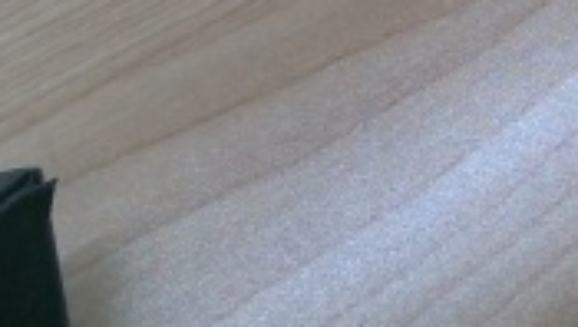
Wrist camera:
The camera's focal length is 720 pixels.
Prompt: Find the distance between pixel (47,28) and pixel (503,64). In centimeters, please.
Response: 7.3

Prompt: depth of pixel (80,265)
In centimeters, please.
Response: 10.3

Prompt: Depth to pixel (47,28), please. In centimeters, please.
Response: 12.1

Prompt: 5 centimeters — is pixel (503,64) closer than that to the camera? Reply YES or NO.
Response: NO

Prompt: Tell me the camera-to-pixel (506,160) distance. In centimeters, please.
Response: 10.4

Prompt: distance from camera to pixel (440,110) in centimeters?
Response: 10.9

